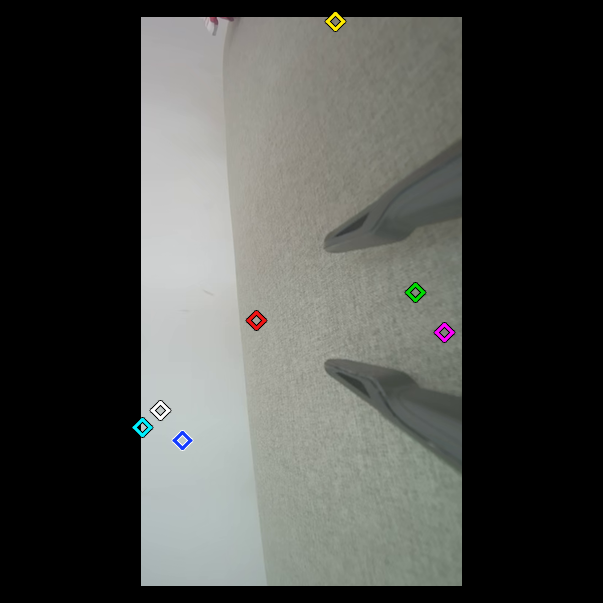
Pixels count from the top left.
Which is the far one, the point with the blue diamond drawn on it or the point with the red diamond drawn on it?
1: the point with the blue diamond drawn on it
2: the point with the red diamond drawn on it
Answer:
1
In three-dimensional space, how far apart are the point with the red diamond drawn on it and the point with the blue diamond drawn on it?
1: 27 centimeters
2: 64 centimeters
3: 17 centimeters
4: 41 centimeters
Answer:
1
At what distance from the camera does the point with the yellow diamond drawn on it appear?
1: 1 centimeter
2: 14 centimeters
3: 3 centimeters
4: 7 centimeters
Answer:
2
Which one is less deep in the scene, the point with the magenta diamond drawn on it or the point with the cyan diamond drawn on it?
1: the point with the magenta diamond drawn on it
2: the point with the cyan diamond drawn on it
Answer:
1
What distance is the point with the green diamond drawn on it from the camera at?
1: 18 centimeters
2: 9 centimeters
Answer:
2
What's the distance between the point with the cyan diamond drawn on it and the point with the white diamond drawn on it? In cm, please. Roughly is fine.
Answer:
3 centimeters.
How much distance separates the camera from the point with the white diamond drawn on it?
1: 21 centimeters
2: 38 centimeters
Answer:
2
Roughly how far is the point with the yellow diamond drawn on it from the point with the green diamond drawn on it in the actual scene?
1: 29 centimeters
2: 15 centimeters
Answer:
2
